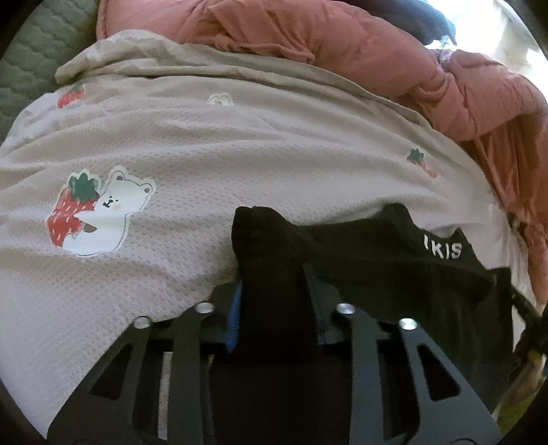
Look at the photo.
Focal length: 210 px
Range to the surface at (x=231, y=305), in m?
0.080 meters.
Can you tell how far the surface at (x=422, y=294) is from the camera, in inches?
4.9 inches.
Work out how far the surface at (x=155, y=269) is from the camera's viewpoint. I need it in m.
0.111 meters.
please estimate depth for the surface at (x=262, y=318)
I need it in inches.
3.8 inches.
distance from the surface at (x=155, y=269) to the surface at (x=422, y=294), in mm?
187 millimeters.
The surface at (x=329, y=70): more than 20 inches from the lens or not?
No.
